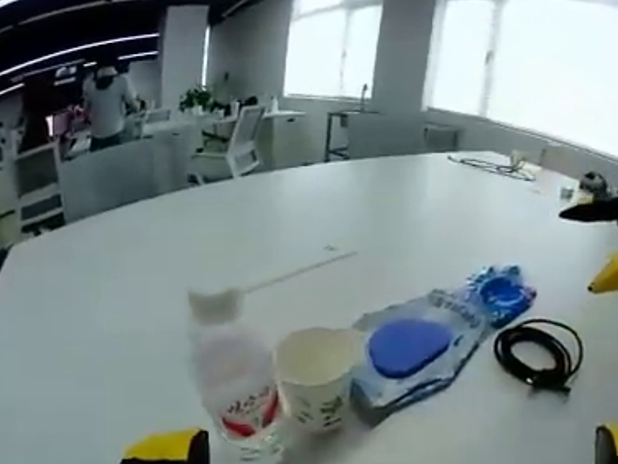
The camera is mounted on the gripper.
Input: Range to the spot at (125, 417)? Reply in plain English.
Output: The camera sees the spot at (125, 417) at a depth of 29.2 centimeters.
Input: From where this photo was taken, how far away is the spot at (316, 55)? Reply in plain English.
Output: In this image, the depth of the spot at (316, 55) is roughly 392.0 centimeters.
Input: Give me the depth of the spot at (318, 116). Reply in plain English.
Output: The distance between the lens and the spot at (318, 116) is 398.3 centimeters.
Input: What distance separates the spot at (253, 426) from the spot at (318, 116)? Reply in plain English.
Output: The distance of the spot at (253, 426) from the spot at (318, 116) is about 406.0 centimeters.
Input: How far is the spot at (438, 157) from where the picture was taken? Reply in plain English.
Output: Seen from the camera, the spot at (438, 157) lies at a depth of 154.2 centimeters.
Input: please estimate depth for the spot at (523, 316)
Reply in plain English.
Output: From the viewpoint of this photo, the spot at (523, 316) is 42.0 centimeters away.
